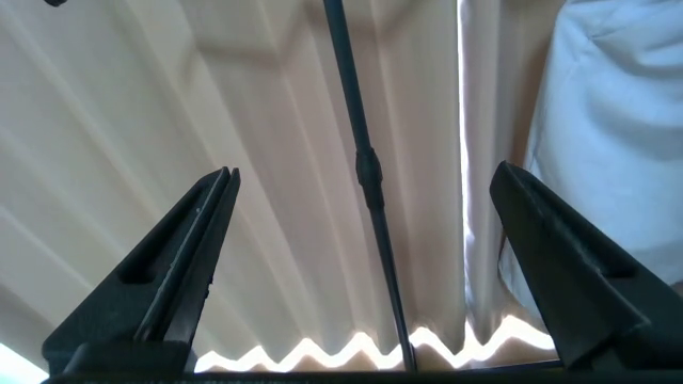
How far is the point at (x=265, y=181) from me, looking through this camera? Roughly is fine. 70 centimeters.
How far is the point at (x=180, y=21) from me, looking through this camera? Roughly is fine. 52 centimeters.
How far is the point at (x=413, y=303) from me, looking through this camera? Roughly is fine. 108 centimeters.
